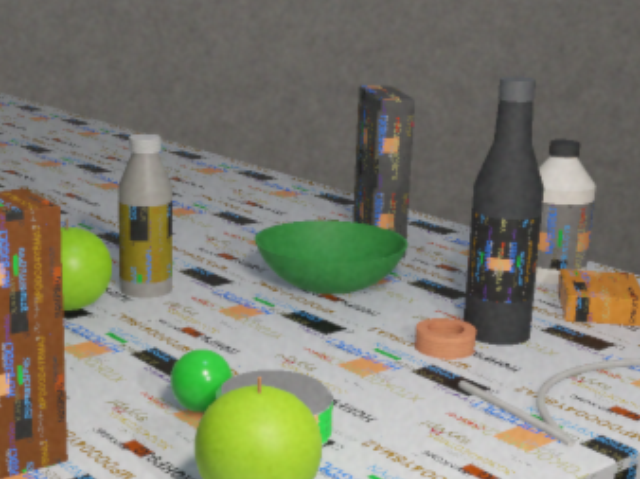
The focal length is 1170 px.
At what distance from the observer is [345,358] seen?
39.56 inches

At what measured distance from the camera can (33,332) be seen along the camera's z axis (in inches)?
29.79

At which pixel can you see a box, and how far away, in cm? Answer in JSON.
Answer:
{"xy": [601, 298], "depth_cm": 111.0}

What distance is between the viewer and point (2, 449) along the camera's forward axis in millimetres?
763

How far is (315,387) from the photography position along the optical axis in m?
0.85

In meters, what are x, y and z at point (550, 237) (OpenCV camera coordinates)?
(0.234, -0.002, 1.217)

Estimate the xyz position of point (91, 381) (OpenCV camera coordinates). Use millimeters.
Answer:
(-184, 115, 934)

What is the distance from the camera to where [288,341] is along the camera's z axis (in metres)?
1.04

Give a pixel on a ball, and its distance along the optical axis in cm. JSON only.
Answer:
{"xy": [199, 379], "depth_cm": 86.1}

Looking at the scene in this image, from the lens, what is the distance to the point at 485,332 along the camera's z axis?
105.1 centimetres

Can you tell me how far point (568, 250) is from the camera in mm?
1220

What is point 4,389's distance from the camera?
2.472 feet

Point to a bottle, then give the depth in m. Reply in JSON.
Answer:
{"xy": [565, 212], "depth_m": 1.208}
